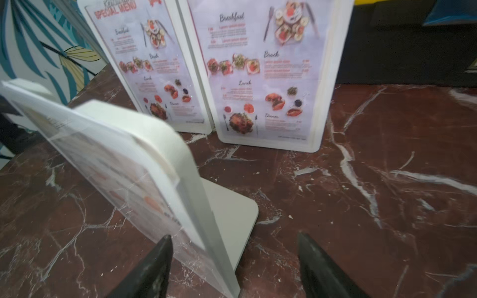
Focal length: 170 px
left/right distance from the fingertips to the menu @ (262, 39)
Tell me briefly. Approximately 2.9 cm right.
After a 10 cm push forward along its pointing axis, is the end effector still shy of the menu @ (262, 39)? Yes.
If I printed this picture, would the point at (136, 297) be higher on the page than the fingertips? No.
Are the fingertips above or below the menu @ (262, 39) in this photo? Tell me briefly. In the photo, the fingertips are below the menu @ (262, 39).
